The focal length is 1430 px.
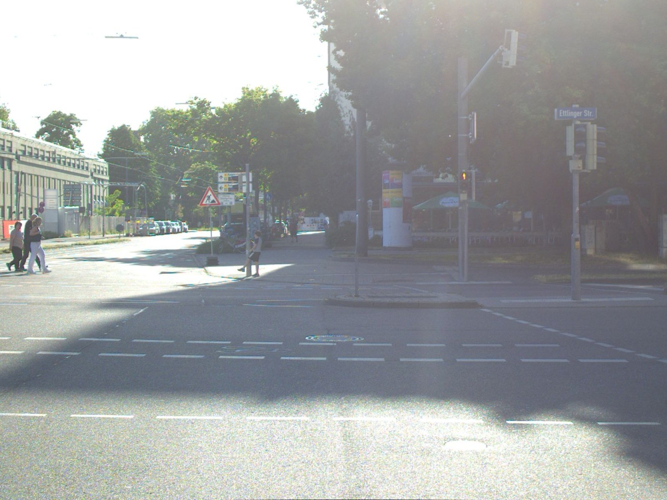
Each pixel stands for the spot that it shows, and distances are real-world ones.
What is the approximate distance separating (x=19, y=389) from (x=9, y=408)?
1349 millimetres

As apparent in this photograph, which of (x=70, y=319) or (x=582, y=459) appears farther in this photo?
(x=70, y=319)

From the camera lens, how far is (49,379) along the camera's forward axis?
14.0 m

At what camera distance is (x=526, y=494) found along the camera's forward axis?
8547mm

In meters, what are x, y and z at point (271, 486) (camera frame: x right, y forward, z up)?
(-0.38, 8.67, -1.42)

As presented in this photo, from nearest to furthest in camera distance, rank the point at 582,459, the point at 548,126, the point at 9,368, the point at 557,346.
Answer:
1. the point at 582,459
2. the point at 9,368
3. the point at 557,346
4. the point at 548,126

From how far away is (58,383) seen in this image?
1369 centimetres

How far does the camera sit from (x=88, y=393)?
1305cm

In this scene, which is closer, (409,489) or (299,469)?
(409,489)

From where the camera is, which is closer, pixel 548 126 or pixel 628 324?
pixel 628 324

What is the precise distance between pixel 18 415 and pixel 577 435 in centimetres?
444

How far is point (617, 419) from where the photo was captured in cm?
1186

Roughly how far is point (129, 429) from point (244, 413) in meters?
1.30

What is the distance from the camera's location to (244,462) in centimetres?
955

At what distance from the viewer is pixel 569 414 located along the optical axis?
12.1m

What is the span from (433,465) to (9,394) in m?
4.87

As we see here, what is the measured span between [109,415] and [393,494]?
3794mm

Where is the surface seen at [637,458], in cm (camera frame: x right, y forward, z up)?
(211, 991, -144)

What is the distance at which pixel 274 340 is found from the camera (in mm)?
18695

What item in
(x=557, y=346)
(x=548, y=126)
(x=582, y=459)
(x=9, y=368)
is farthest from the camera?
(x=548, y=126)

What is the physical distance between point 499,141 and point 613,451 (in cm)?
3693

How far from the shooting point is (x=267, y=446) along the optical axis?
10.1 meters

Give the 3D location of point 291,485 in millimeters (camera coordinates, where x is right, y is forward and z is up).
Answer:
(-256, 8658, -1418)
